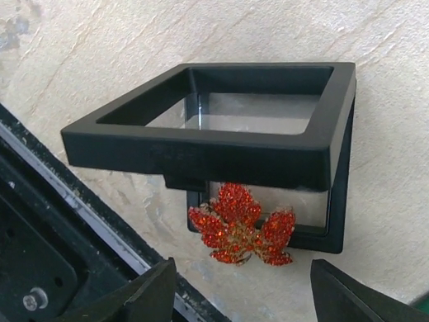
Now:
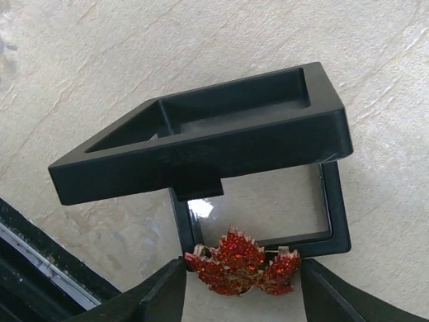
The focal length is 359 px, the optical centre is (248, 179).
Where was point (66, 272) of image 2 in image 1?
[89, 205]
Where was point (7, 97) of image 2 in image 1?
[34, 40]
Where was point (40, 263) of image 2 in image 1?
[67, 195]
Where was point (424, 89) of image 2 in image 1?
out of view
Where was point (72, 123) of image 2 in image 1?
[88, 65]
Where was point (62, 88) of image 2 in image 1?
[79, 32]
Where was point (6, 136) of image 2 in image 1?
[34, 77]
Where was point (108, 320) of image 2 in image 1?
on the gripper
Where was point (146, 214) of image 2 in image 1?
hidden
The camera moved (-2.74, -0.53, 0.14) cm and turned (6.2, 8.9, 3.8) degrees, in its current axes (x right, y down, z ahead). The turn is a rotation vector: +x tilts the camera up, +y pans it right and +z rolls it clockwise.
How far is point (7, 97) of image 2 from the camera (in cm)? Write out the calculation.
Same point in image 1: (34, 40)
Lens distortion: too large to triangulate
Depth by eye ≈ 16.9 cm
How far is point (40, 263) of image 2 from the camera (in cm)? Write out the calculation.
Same point in image 1: (67, 195)
Lens distortion: small
Corrected for the turn = (67, 195) rotated by (-6.2, -8.9, -3.8) degrees = (-10, 253)
Parallax in x = -10 − 40 = -50 px
Pixels from centre = -10 − 248 = -258 px
Depth = (focal length × move right − pixels from centre × move ahead) ÷ parallax = (359 × (-2.74) − (-258) × 0.14) ÷ (-50) = (-983.66 − (-36.12)) ÷ (-50) = -947.54 ÷ (-50) = 19.0 cm
